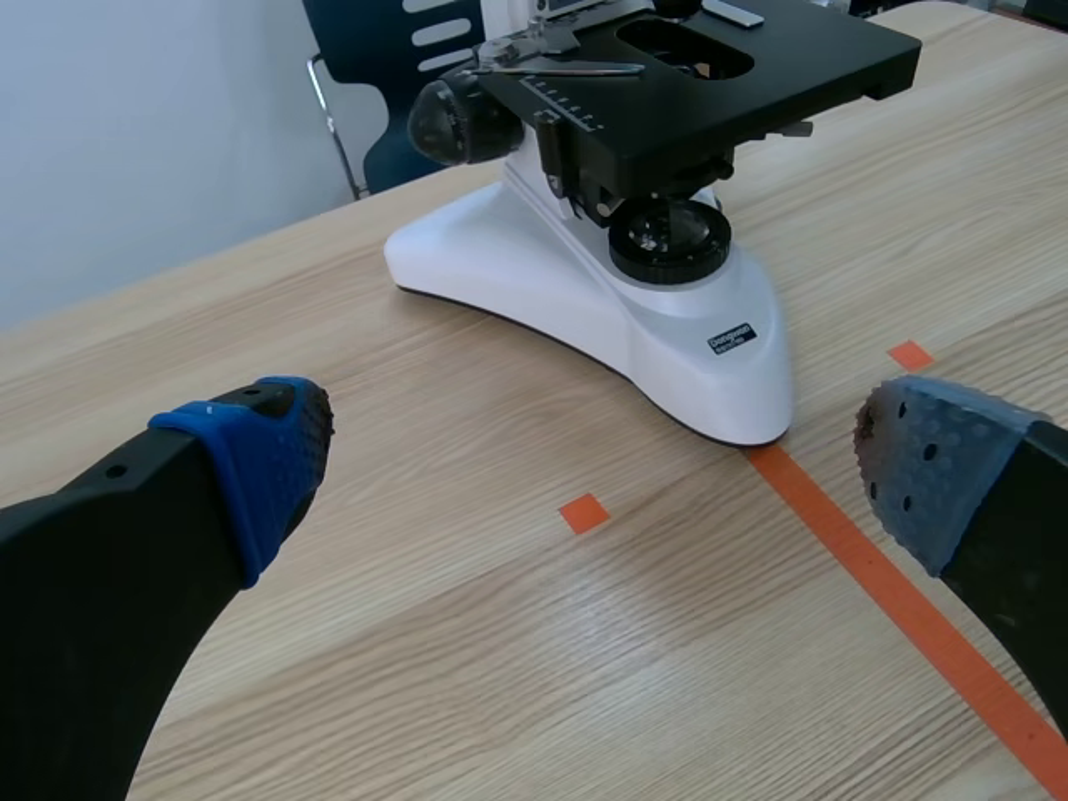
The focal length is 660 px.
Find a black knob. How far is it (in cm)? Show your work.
Location: (458, 124)
Edges: (424, 87), (492, 159)
Span in pixels = sqrt((492 - 424)^2 + (159 - 87)^2) = 99 px
Real span ≈ 5.3 cm
Distance from the camera = focal length * real span / span in pixels = 660 * 5.3 / 99 = 35.3 cm
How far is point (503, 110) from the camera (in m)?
0.367
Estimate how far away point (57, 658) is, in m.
0.062
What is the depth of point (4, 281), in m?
1.135
